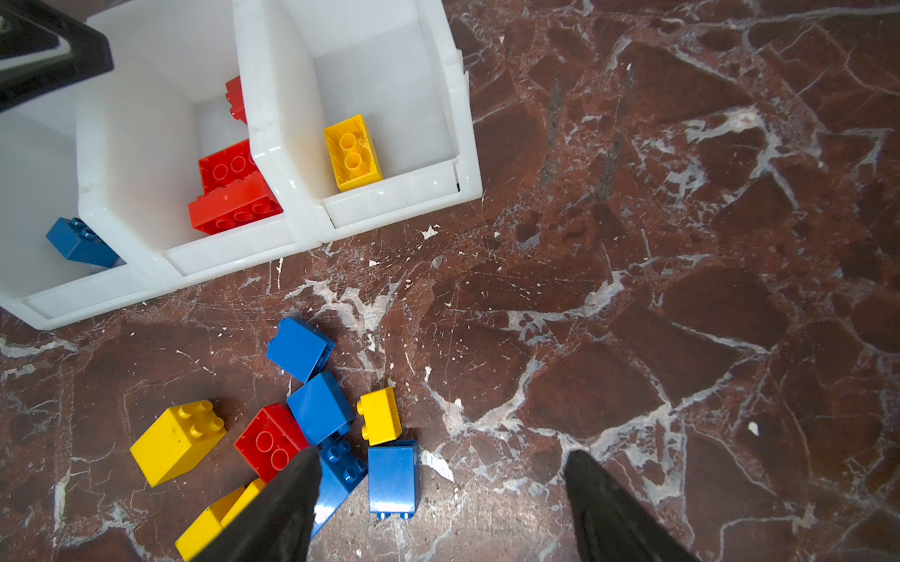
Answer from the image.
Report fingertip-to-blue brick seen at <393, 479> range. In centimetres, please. 13.9 cm.
